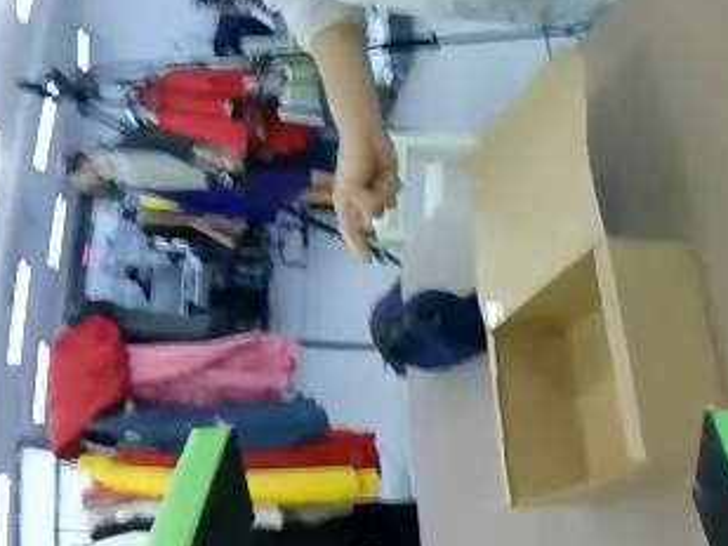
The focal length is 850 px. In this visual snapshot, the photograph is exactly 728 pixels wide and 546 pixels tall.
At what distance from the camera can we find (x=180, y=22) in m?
5.950

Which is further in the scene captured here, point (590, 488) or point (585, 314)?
point (585, 314)

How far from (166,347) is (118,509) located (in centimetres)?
47.9

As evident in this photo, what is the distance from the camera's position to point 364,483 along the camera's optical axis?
2.172 m

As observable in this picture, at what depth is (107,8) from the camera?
19.373ft

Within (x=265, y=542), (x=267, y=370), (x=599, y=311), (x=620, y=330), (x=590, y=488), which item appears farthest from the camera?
(x=267, y=370)

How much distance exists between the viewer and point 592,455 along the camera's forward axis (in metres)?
0.812

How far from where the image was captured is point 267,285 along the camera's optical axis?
6.831 metres

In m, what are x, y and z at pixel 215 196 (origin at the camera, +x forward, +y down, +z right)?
(4.481, -0.395, -0.790)

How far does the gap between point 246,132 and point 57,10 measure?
9.911 ft

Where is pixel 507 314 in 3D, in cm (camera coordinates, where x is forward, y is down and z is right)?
(82.3, 4.1, 13.9)

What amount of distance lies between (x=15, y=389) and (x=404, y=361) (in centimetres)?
663.1

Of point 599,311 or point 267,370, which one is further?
point 267,370

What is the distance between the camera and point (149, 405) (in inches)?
89.90

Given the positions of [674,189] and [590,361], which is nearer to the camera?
[674,189]

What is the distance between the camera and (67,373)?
224.2 centimetres

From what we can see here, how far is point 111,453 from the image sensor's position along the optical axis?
2175 mm

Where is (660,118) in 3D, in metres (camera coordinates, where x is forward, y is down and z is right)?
(0.718, -0.135, 0.262)

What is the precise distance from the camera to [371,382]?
438.2 centimetres

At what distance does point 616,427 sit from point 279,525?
4.980 ft

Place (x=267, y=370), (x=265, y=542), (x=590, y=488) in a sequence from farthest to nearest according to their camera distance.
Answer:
(x=267, y=370), (x=265, y=542), (x=590, y=488)

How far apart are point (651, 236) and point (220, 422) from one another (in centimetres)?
166.1

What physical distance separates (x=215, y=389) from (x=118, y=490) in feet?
1.342
